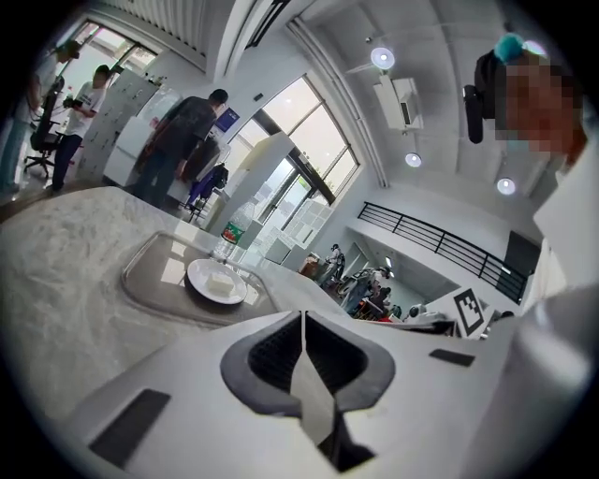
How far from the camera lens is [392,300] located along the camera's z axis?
15.407ft

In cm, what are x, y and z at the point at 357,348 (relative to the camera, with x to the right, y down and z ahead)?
(2.6, 5.2, 5.4)

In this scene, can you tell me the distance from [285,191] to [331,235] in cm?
217.3

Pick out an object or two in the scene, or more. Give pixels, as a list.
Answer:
- railed balcony [440, 246]

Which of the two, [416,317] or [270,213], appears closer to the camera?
[416,317]

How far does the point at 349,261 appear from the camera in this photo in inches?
225.86

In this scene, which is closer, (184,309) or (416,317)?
(416,317)

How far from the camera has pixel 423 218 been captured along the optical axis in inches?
143.81

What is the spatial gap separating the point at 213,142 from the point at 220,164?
0.408m

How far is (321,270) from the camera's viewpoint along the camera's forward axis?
4343 millimetres

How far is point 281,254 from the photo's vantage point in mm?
3157

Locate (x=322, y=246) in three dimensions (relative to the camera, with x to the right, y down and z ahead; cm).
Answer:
(71.3, 24.2, 473.7)

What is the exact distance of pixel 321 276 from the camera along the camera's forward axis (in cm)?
433.1

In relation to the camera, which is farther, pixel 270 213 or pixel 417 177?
pixel 417 177

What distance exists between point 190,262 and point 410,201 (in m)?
5.819

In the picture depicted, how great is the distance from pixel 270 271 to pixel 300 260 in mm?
2615

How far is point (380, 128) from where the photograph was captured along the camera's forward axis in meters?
3.698

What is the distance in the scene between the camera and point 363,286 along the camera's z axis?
2.308m
